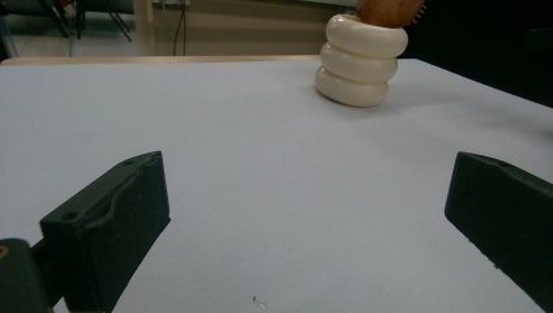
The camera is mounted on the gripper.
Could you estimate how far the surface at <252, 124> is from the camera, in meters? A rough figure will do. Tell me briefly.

In this image, the depth of the surface at <252, 124> is roughly 0.30 m.

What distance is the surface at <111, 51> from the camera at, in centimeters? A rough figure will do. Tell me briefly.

From where the picture was taken, the surface at <111, 51> is about 256 cm away.

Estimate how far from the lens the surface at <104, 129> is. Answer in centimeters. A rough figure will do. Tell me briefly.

The estimated depth of the surface at <104, 129> from the camera is 25 cm.

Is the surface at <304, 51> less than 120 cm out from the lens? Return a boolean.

false

